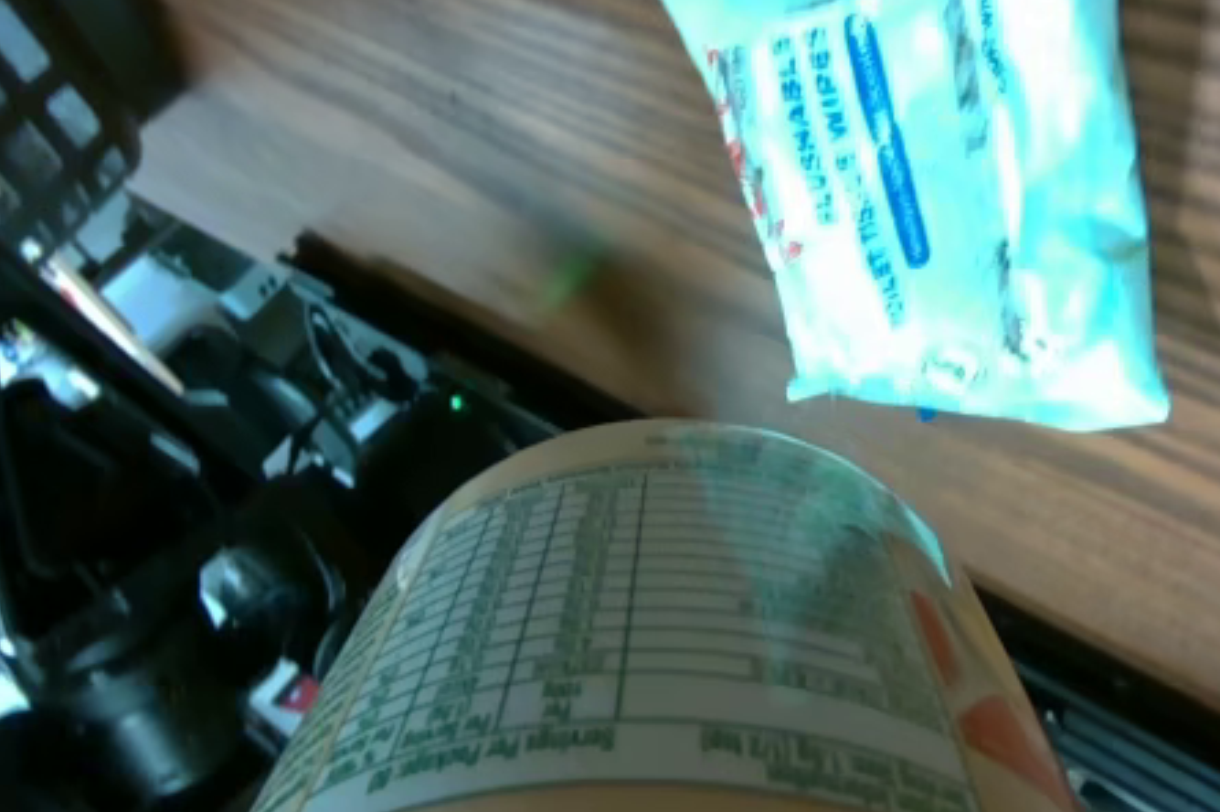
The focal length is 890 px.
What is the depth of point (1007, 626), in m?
0.32
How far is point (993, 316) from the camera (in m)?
0.17
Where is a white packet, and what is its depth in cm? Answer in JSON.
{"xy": [922, 97], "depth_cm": 14.4}
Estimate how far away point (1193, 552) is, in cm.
23.5
